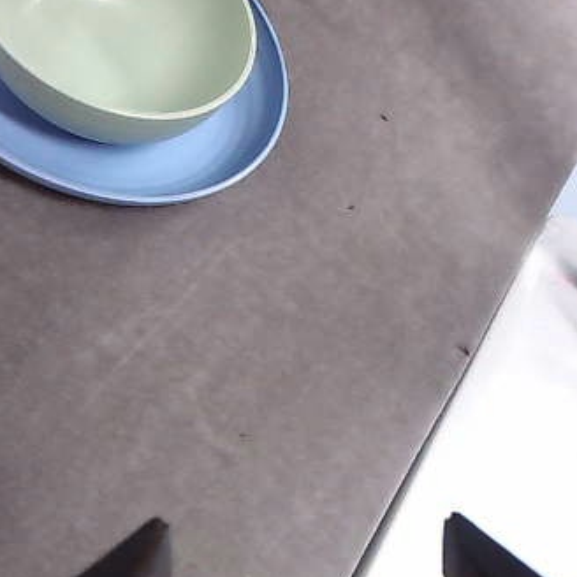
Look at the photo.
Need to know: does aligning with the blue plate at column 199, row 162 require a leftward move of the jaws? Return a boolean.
True
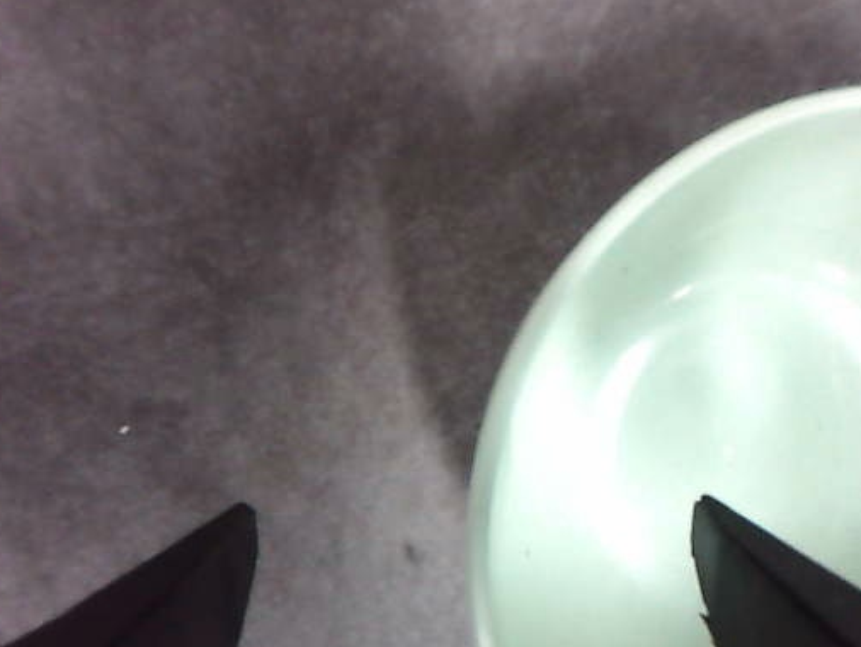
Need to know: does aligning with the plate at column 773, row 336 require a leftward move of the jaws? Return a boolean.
False
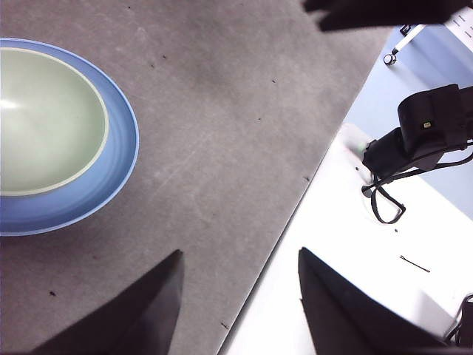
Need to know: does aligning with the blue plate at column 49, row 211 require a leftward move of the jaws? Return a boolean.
True
